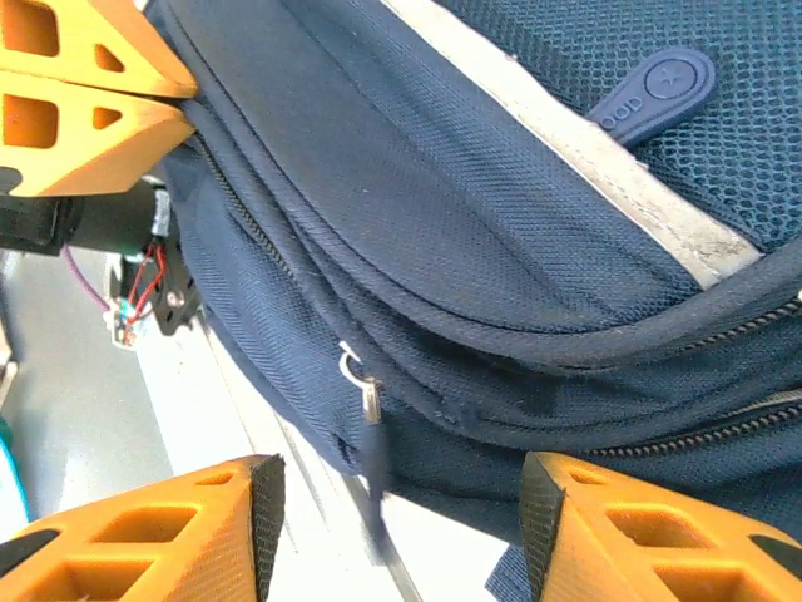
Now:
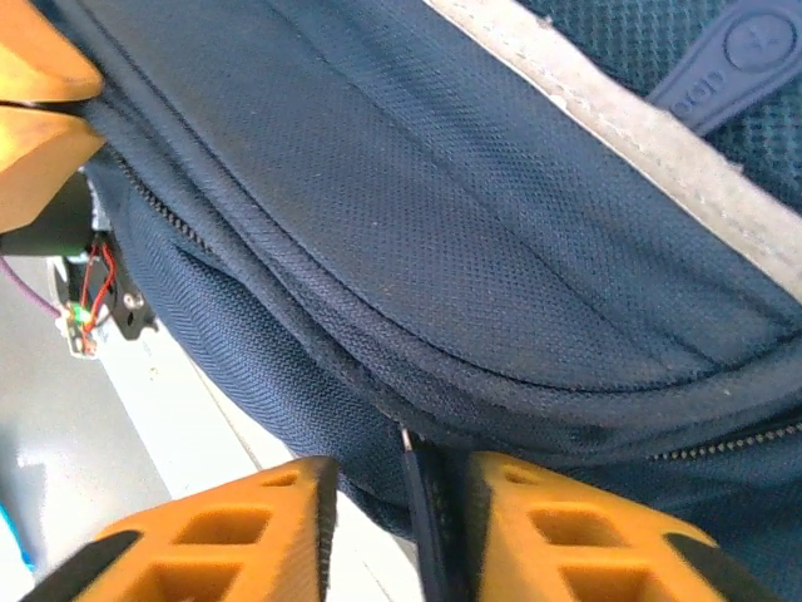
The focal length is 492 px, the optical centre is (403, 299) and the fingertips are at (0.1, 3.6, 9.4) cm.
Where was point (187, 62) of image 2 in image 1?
[252, 76]
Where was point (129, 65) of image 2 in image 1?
[213, 79]
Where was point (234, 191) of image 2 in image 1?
[267, 160]
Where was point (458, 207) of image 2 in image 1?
[434, 191]
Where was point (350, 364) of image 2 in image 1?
[332, 300]
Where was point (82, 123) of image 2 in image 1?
[181, 114]
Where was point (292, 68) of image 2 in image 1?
[330, 90]
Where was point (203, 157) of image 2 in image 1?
[250, 136]
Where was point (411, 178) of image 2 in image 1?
[403, 168]
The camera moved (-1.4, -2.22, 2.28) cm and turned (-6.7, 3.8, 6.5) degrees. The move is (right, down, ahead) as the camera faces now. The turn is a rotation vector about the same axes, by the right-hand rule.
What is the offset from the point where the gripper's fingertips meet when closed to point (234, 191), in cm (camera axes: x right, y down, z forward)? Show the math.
In image 1: (267, 160)
Lens distortion: small
Without the rotation = (267, 160) rotated by (6.7, -3.8, -6.5) degrees = (206, 111)
Shift in y = 111 - 191 = -80 px
Pixels from centre = 111 - 299 = -188 px
Depth = (focal length * move down - pixels from centre * move ahead) / shift = (492 * (-2.22) - (-188) * 2.28) / (-80) = (-1092.24 - (-428.64)) / (-80) = -663.6 / (-80) = 8.3 cm
Right of the camera = (x - centre x) * depth / focal length = (234 - 403) * 8.3 / 492 = -2.9 cm
Down from the camera = (y - centre y) * depth / focal length = (191 - 299) * 8.3 / 492 = -1.8 cm
Offset = (right, down, depth) - fingertips = (-2.9, -1.8, 8.3) - (0.1, 3.6, 9.4) = (-3.0, -5.4, -1.1) cm
If I closed now, would that point be between the fingertips? no
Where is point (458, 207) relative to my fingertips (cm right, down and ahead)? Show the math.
In image 1: (434, 191)
Lens distortion: small
Without the rotation = (434, 191) rotated by (6.7, -3.8, -6.5) degrees = (386, 128)
Shift in y = 128 - 207 = -79 px
Pixels from centre = 128 - 299 = -171 px
Depth = (focal length * move down - pixels from centre * move ahead) / shift = (492 * (-2.22) - (-171) * 2.28) / (-79) = (-1092.24 - (-389.88)) / (-79) = -702.36 / (-79) = 8.9 cm
Right of the camera = (x - centre x) * depth / focal length = (458 - 403) * 8.9 / 492 = 1.0 cm
Down from the camera = (y - centre y) * depth / focal length = (207 - 299) * 8.9 / 492 = -1.7 cm
Offset = (right, down, depth) - fingertips = (1.0, -1.7, 8.9) - (0.1, 3.6, 9.4) = (0.9, -5.3, -0.5) cm
If I closed now, would that point be between the fingertips? no
